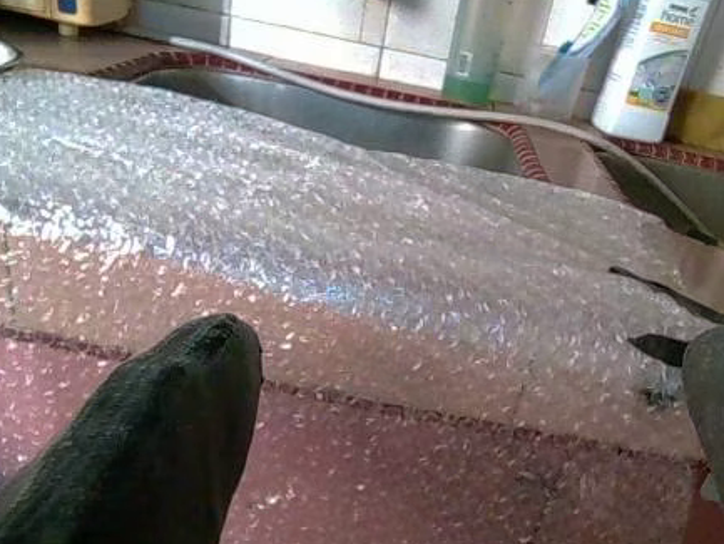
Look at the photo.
More than 200 mm between the camera and the spot at pixel x=39, y=380? -> yes
What distance separates the spot at pixel x=293, y=543 from the camera (millimeters)? No need to be exact. Just the number. -> 420
Could you tell me how far apart the spot at pixel x=124, y=49 and the spot at pixel x=393, y=265 really are (millimeters)? No need to be exact. Just the number. -> 520
Which one is closer up, the spot at pixel x=479, y=196 or the spot at pixel x=293, y=313? -> spot at pixel x=293, y=313
How far away from the viewer does the spot at pixel x=124, y=49 sit (millimeters)? No need to be exact. Just the number. -> 726
Range to the spot at pixel x=393, y=265 (millimeters)? No need to be exact. Just the number. -> 339
Please give distance of the spot at pixel x=512, y=168 from the spot at pixel x=293, y=313. Give it in millimeters. No need to be exact. Just the number. -> 374
From the camera, how far is the spot at pixel x=512, y=168 (millimeters)? No need to be exact. Just the number. -> 645
